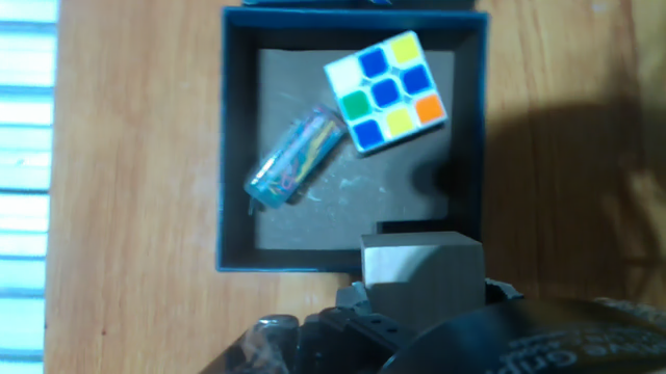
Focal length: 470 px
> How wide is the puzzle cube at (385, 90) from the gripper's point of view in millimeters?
I'd estimate 56 millimetres.
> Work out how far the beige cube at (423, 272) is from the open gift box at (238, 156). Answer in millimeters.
Around 159 millimetres, point to point.
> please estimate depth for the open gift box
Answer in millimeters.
Roughly 291 millimetres from the viewpoint.
